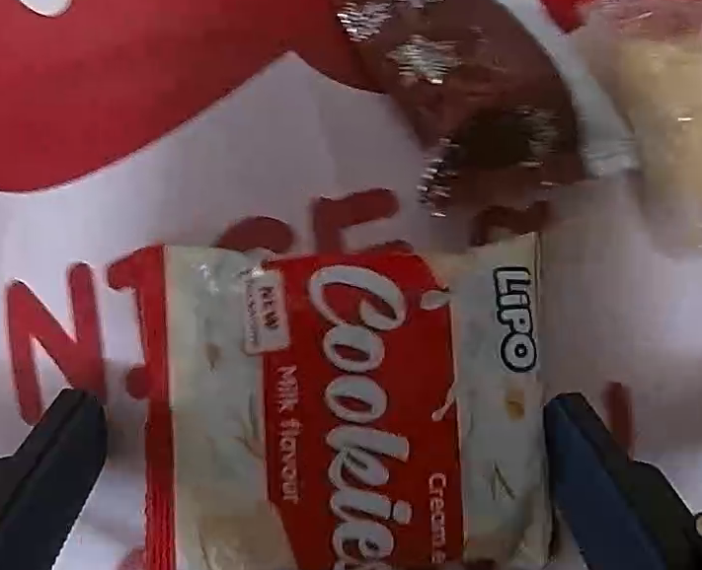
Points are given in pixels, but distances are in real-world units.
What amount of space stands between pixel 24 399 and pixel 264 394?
0.06 metres

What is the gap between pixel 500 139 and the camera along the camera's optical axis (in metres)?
0.12

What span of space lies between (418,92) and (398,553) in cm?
9.0

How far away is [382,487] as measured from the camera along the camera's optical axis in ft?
0.34

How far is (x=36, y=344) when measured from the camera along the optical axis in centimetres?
11.9

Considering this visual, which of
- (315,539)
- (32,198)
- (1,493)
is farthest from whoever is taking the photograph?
(32,198)

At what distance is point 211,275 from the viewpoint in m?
0.11

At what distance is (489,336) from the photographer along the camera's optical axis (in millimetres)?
109

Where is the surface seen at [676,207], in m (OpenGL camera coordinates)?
(0.071, 0.015, -0.118)

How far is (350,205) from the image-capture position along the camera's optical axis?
13.0 cm

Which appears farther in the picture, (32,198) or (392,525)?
(32,198)

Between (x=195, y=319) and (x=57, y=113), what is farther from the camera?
(x=57, y=113)

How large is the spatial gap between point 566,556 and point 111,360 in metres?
0.11

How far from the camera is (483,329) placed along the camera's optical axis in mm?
109

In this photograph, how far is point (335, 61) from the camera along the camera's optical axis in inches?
5.38

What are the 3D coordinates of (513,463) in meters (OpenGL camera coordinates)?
(0.030, -0.033, -0.105)

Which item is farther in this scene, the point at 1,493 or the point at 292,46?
the point at 292,46

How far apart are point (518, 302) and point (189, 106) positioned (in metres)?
0.08

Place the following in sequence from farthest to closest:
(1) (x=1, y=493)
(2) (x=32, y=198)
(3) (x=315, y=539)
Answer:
1. (2) (x=32, y=198)
2. (3) (x=315, y=539)
3. (1) (x=1, y=493)

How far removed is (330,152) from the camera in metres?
0.13

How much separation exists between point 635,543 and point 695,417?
63 mm

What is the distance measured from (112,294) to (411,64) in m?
0.08

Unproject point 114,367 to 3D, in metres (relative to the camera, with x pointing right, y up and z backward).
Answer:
(-0.049, -0.018, -0.119)
